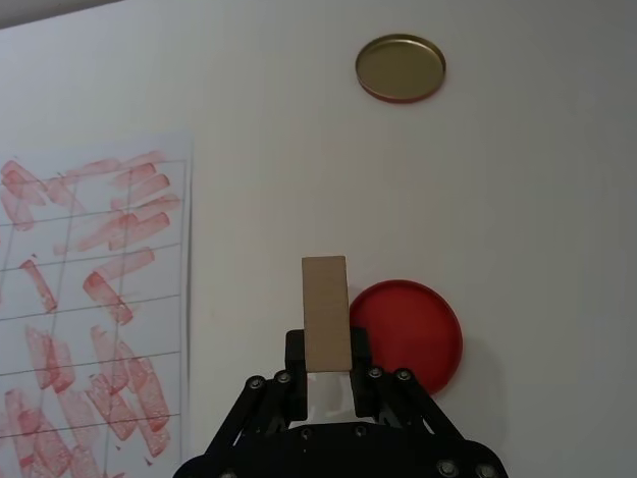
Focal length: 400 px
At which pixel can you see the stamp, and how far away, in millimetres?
(x=327, y=314), 160 millimetres
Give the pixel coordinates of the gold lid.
(x=400, y=66)
